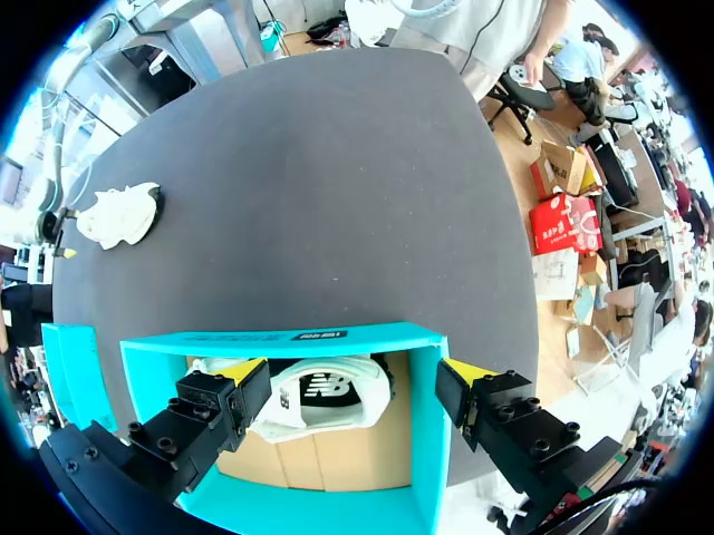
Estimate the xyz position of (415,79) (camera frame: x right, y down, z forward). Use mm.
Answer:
(131, -420, 372)

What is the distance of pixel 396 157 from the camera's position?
0.34 metres

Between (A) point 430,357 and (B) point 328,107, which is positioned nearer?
(A) point 430,357

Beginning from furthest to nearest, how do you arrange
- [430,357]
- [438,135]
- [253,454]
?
1. [438,135]
2. [253,454]
3. [430,357]

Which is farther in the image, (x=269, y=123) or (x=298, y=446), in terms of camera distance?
(x=269, y=123)

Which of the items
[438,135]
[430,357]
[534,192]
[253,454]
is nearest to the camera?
[430,357]

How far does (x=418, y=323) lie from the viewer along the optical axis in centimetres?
31.1

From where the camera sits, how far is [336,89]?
0.37 metres

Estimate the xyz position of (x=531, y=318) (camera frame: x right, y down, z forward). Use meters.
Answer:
(0.294, 0.076, 0.308)

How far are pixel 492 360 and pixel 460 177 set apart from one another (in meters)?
0.30

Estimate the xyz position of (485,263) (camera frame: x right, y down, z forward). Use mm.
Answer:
(199, -14, 321)

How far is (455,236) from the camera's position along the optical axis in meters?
0.33

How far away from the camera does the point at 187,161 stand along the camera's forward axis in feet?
1.17

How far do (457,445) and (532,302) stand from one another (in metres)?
0.27

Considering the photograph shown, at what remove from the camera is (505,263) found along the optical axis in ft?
1.05

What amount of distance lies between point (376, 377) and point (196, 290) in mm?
307

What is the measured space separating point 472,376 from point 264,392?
9.5cm

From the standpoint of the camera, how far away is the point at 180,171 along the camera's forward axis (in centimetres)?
35.3

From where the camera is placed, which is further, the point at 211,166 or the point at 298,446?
the point at 211,166

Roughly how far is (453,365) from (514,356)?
31.2 cm

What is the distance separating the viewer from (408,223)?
329 mm

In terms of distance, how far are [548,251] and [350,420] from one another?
4.267ft

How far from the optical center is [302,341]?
212mm
